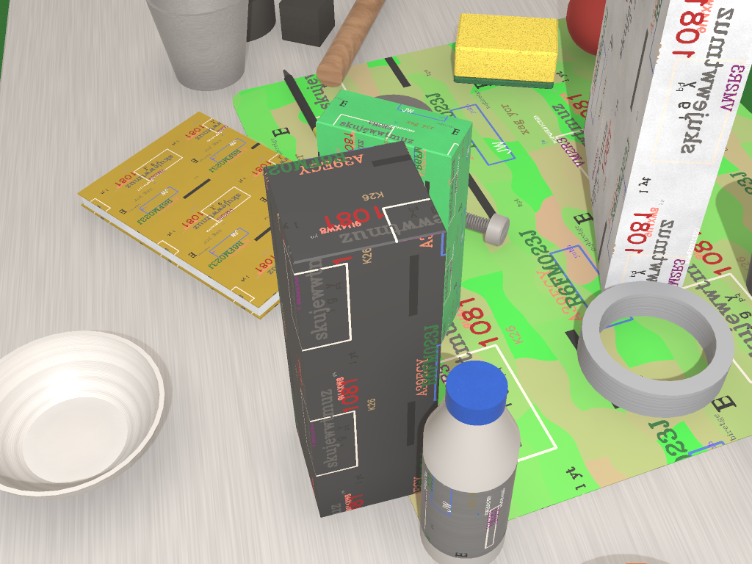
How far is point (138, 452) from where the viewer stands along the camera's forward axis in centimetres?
57.9

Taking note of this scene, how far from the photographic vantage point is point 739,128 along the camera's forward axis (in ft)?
2.747

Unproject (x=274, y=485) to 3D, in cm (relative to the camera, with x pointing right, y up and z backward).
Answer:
(-6.3, -12.5, -60.6)

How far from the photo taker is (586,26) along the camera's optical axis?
2.865ft

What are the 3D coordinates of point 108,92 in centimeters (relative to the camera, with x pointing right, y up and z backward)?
(-24.1, 17.1, -88.7)

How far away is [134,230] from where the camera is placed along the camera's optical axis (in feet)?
2.454

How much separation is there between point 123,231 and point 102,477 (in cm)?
24.7

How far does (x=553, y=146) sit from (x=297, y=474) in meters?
0.372

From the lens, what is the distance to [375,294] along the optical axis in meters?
0.458

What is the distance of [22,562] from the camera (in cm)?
57.3

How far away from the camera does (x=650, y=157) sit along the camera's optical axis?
24.00 inches

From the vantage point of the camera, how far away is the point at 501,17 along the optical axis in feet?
2.923

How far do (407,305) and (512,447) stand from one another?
94 millimetres

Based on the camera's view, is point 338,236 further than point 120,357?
No

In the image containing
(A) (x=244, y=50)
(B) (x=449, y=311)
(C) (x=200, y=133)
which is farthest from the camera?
(A) (x=244, y=50)

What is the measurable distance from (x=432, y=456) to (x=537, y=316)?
22.3cm
